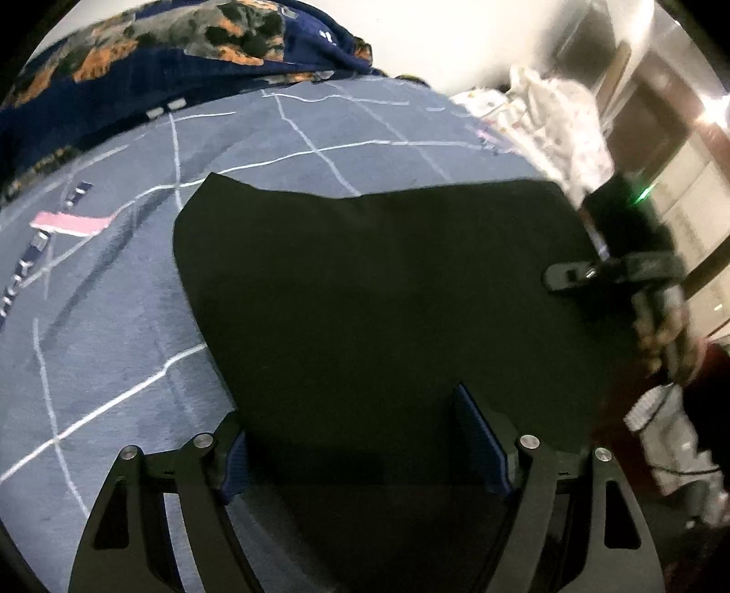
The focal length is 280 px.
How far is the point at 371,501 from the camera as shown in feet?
0.31

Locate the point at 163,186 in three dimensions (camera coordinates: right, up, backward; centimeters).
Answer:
(-14.8, 9.0, -15.1)

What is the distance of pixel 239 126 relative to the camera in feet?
0.69

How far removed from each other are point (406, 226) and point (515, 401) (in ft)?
0.37

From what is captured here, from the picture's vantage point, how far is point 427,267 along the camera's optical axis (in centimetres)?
14.5

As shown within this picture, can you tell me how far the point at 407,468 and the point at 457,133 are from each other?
1.467ft

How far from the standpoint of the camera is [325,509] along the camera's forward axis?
3.53 inches

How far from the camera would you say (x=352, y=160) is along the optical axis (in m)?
0.23

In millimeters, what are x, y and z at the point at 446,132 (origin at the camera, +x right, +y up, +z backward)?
(120, 265, -349)

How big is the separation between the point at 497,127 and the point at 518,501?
940 millimetres

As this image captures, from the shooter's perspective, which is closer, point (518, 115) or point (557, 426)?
point (557, 426)

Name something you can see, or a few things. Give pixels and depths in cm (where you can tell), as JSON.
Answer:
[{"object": "dark floral blanket", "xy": [137, 59]}, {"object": "black pants", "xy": [388, 297], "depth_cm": 13.4}, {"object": "grey checked bedsheet", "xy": [114, 329]}]

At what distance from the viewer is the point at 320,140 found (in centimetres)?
23.2

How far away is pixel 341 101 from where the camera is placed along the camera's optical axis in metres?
0.30

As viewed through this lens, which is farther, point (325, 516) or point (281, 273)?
point (281, 273)

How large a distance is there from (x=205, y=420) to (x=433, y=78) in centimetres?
94.2

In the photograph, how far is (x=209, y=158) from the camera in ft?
0.59

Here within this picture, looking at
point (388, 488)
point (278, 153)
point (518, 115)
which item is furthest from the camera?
point (518, 115)
